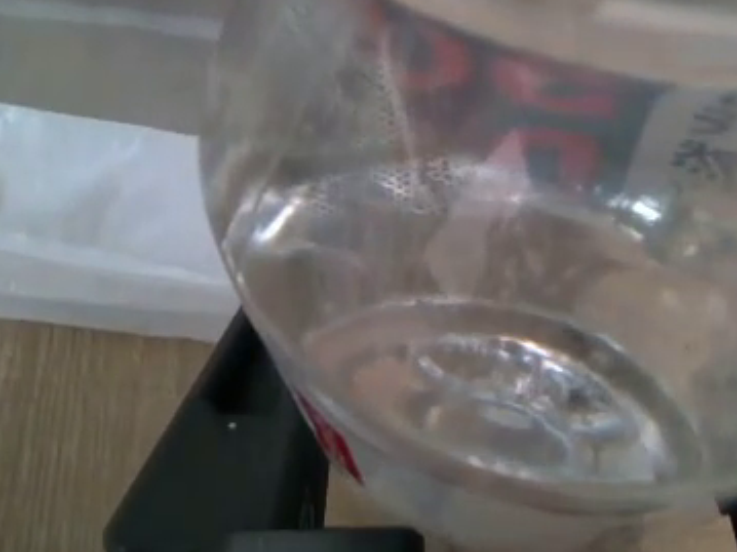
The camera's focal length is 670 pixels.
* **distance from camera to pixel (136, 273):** 0.20 meters
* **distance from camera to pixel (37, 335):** 0.20 meters
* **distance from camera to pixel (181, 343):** 0.22 meters
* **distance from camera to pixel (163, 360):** 0.22 meters
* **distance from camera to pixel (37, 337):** 0.20 meters
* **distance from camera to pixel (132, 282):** 0.20 meters
